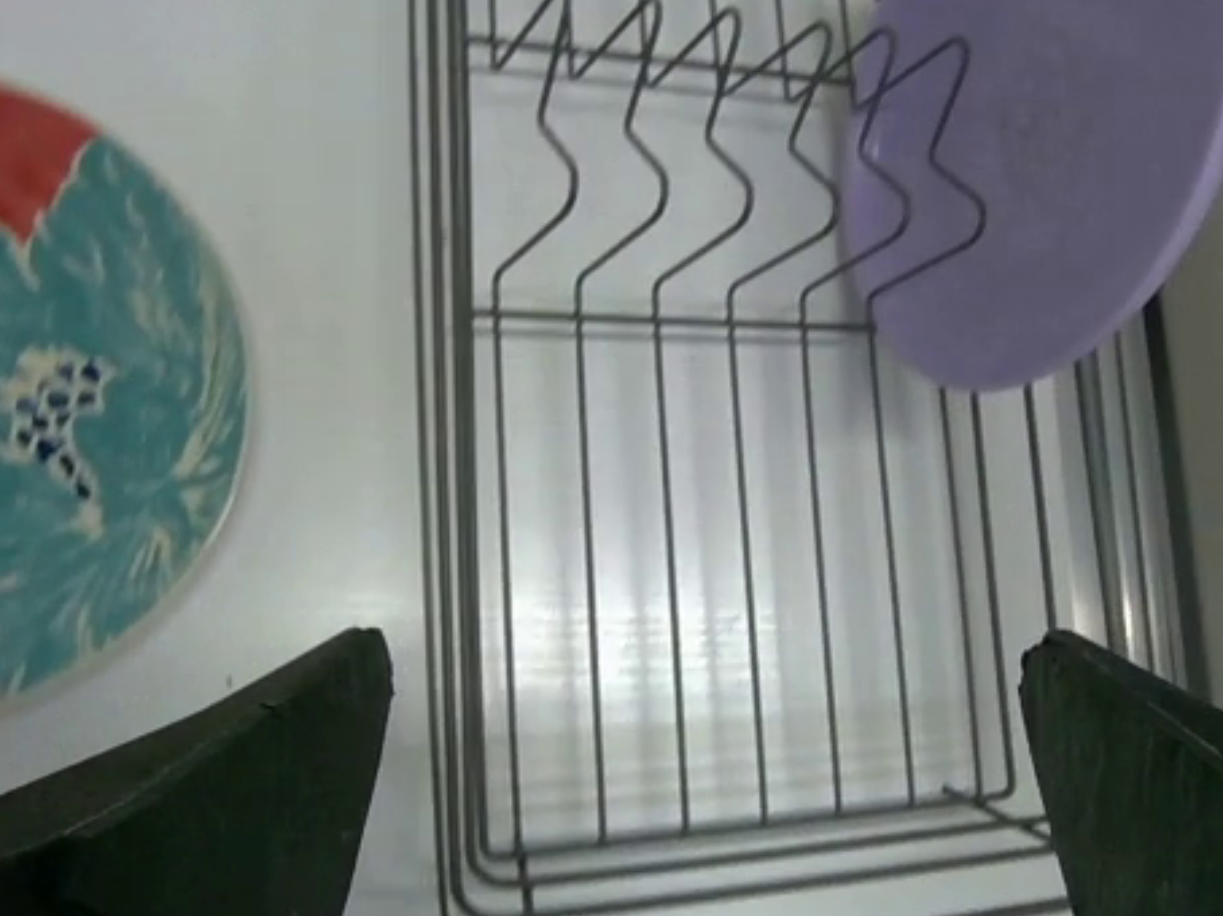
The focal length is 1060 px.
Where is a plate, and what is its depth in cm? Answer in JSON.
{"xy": [44, 343], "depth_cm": 34.6}
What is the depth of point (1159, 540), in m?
0.48
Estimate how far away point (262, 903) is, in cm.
10.6
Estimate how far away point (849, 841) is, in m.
0.41
